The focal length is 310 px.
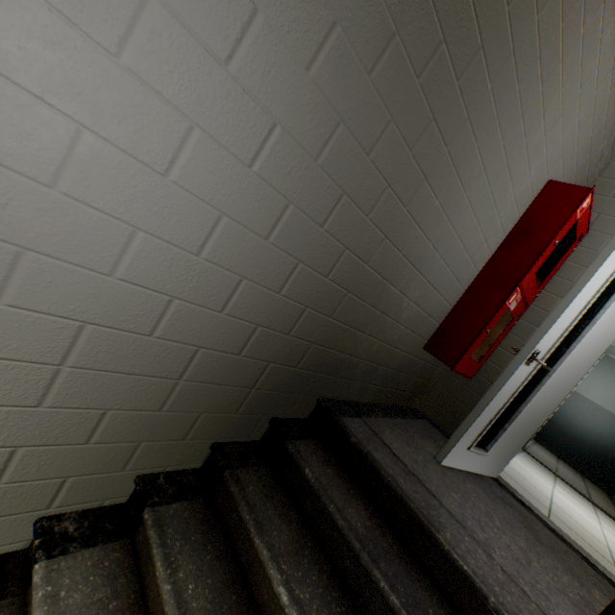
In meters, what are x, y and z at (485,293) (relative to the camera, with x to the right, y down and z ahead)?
(1.38, -0.11, 2.38)

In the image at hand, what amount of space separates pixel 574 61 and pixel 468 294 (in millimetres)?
1493

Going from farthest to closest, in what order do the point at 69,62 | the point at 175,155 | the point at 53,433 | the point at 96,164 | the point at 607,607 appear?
the point at 607,607 → the point at 53,433 → the point at 175,155 → the point at 96,164 → the point at 69,62

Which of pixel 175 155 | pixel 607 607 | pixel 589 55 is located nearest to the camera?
pixel 175 155

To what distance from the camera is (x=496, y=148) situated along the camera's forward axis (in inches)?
68.1

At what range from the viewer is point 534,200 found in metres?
2.35

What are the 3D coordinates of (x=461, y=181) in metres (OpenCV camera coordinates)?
(0.85, -0.70, 1.70)

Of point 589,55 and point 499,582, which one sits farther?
point 589,55

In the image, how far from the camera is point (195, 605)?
1088 mm

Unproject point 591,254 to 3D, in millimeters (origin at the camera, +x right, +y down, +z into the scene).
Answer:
(2576, -484, 2789)

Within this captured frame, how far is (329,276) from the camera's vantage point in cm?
146

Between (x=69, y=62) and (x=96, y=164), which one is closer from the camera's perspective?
(x=69, y=62)

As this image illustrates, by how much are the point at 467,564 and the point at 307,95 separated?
6.34 feet

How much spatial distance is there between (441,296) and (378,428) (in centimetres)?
106

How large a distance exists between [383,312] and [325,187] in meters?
0.97

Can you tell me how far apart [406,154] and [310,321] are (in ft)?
2.89

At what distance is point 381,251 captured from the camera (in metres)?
1.60

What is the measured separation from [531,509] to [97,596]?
3048 millimetres

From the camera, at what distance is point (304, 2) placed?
849 millimetres

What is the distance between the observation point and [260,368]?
1.51m

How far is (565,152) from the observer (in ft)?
7.43

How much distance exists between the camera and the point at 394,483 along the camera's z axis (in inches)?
61.6
